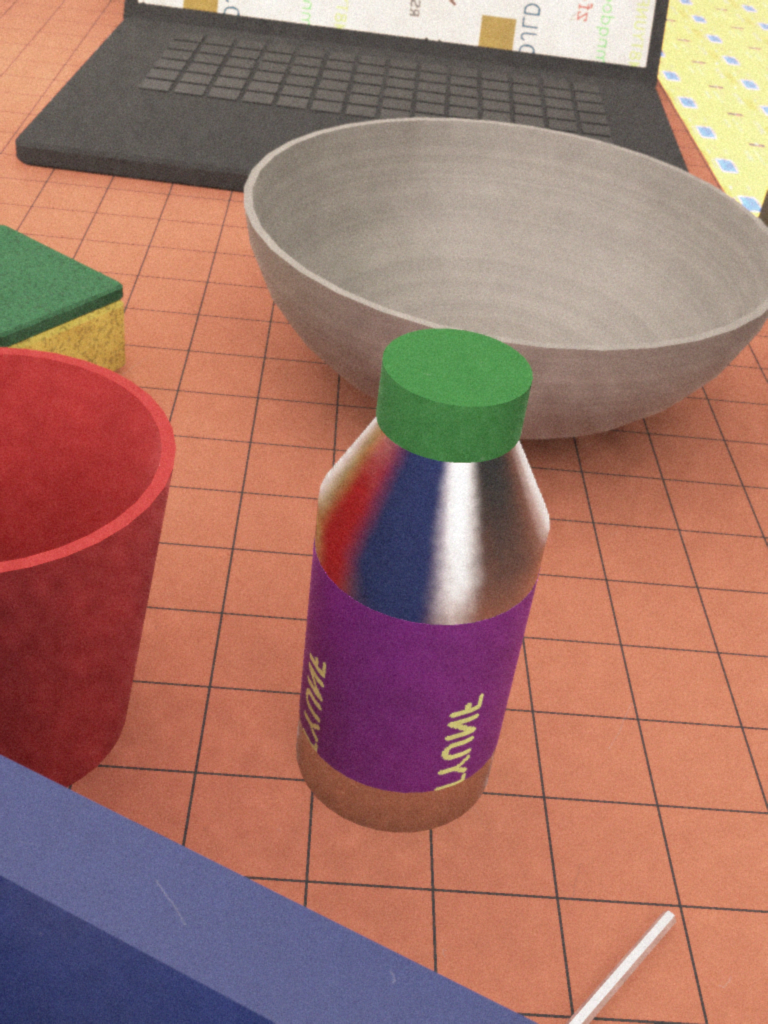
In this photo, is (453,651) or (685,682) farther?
(685,682)

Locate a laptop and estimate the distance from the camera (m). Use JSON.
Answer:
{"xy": [343, 67], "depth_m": 0.706}

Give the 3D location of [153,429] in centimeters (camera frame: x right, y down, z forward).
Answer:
(-5.2, -1.9, 26.4)

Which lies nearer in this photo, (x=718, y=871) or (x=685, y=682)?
(x=718, y=871)

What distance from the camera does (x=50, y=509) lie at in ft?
0.978

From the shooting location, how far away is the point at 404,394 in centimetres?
22.3

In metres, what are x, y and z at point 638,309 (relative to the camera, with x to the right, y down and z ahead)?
(0.104, -0.082, 0.476)

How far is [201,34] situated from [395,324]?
46.3 cm

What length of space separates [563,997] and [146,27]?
2.154ft

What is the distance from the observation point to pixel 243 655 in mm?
323

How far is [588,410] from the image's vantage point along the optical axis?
368 mm

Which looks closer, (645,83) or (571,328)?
(571,328)

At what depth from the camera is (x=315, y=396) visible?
1.419 ft

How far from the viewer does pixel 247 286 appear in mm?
496

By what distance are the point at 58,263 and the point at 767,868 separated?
12.05 inches

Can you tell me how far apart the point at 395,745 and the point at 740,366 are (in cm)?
29.0

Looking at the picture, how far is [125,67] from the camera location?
667mm

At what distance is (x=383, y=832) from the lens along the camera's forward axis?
0.921ft
